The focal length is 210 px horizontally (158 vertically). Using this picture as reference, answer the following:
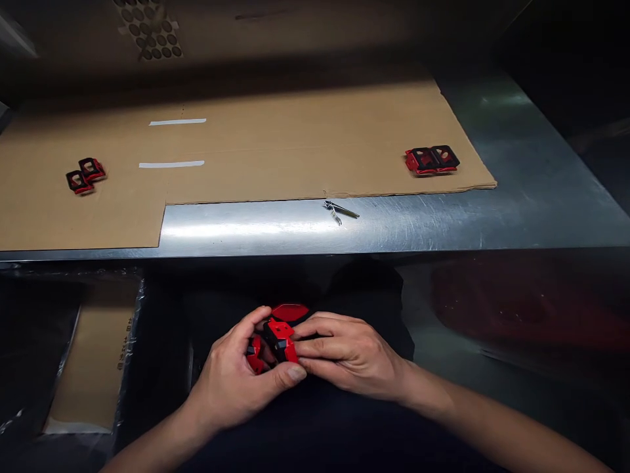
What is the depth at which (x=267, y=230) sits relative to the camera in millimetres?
327

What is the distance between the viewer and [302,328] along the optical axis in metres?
0.23

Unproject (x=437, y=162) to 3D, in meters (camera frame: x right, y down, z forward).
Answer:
(0.188, -0.160, 0.404)

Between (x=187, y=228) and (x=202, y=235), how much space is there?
0.03m

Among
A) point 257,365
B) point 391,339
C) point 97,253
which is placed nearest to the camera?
point 257,365

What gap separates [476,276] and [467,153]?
97.1 cm

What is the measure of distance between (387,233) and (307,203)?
5.35 inches

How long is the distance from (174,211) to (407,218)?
15.02 inches

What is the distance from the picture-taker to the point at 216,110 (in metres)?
0.41

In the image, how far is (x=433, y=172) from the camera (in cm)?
40.5

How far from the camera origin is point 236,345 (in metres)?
0.20

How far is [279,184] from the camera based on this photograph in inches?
14.20

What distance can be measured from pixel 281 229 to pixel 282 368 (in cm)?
22.5

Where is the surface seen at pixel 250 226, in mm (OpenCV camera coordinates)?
(-103, -22, 324)

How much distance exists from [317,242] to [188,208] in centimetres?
23.1

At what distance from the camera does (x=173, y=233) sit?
297mm

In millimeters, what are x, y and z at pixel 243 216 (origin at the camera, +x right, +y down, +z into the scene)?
(-117, -45, 328)

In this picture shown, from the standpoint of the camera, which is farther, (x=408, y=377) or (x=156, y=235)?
(x=156, y=235)

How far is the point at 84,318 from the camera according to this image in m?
0.48

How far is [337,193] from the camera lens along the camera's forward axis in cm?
37.3

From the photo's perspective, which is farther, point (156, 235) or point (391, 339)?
point (391, 339)

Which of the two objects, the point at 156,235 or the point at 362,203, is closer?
the point at 156,235

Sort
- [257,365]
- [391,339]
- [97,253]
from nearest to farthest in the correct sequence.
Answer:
[257,365] → [97,253] → [391,339]
